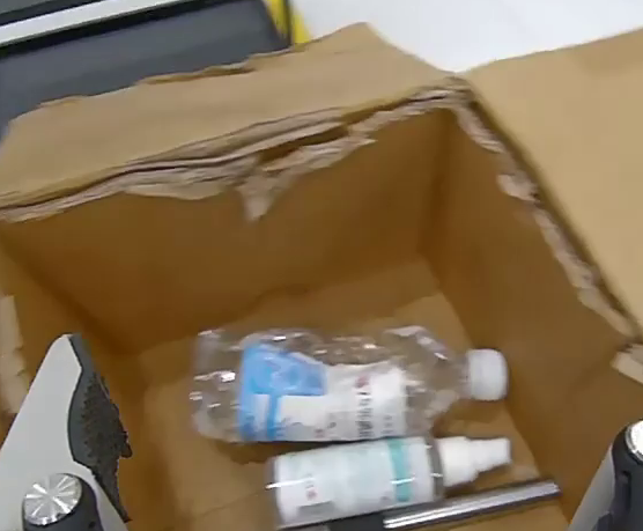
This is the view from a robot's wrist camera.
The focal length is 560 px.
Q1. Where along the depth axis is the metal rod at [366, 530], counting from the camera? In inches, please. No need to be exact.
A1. 11 in

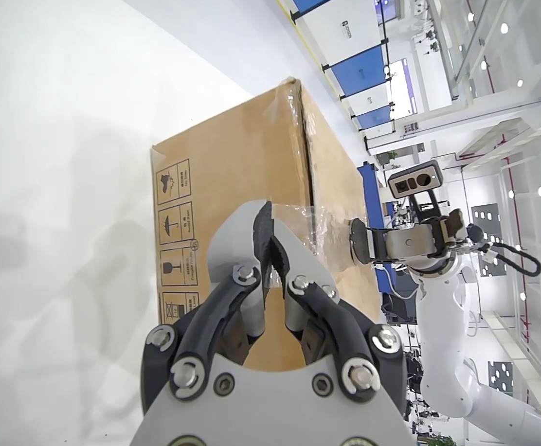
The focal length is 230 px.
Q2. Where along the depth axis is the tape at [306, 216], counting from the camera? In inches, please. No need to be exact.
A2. 5 in

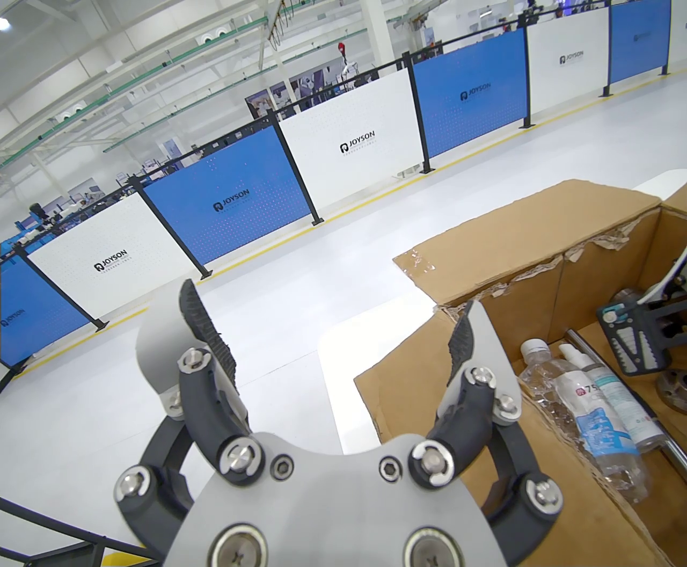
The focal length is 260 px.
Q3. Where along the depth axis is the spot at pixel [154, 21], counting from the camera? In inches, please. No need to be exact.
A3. 231 in

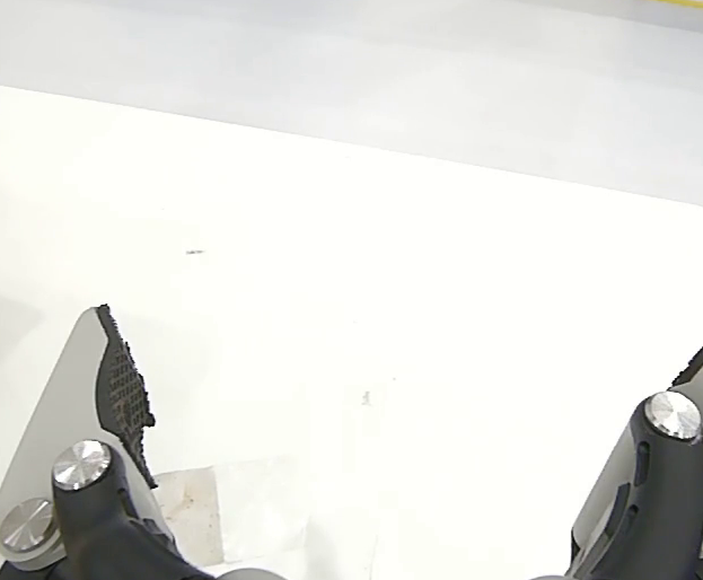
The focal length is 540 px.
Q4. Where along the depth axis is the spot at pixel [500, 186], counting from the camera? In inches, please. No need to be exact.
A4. 19 in

